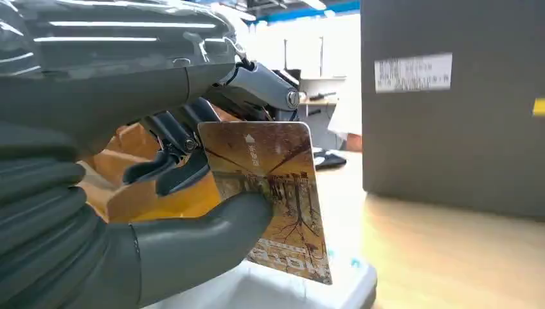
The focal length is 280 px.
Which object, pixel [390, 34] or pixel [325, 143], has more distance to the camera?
pixel [325, 143]

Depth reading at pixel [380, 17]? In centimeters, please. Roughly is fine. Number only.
24

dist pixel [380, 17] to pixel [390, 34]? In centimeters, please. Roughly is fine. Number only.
2

